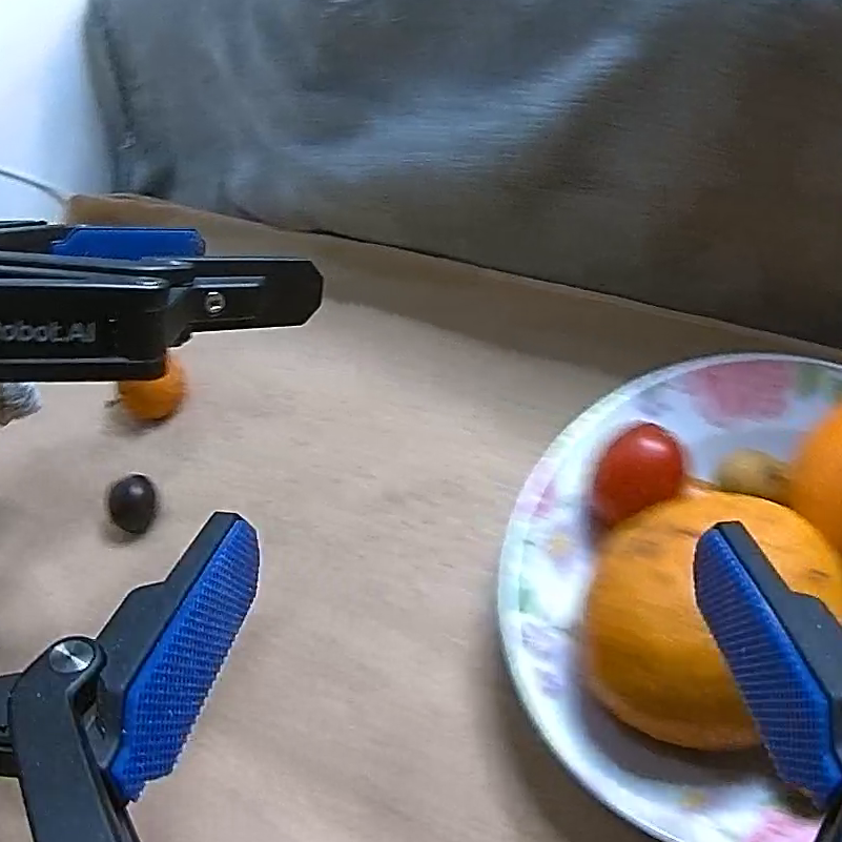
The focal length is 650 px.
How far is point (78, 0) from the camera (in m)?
0.365
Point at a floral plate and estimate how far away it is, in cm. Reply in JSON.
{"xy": [530, 595], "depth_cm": 17.6}
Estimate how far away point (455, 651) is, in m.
0.190
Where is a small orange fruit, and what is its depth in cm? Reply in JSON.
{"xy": [155, 395], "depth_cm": 27.9}
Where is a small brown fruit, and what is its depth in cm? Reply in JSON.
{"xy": [751, 471], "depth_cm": 19.8}
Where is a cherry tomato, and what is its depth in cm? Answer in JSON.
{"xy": [635, 469], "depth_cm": 18.5}
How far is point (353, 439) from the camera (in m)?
0.263
